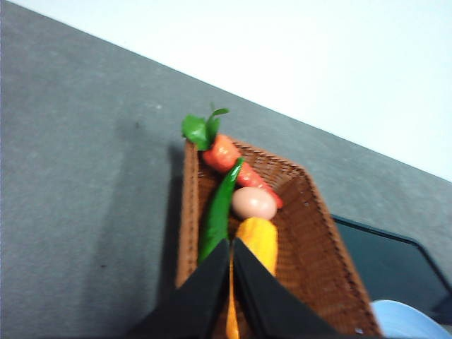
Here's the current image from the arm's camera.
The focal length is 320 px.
**Question:** How far left/right must the TCP travel to sit in line with the green pepper? Roughly is fine.
**Answer:** left: 2 centimeters

**Question:** To aim at the brown wicker basket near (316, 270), where should the TCP go, across and up or down? Roughly is fine.
**Answer:** right: 10 centimeters and down: 17 centimeters

**Question:** Fingertips: closer than 65 centimeters to the pinkish egg? Answer yes or no.
**Answer:** yes

**Question:** how far ahead along the gripper direction is the brown wicker basket
Roughly is fine.
**Answer:** 20 centimeters

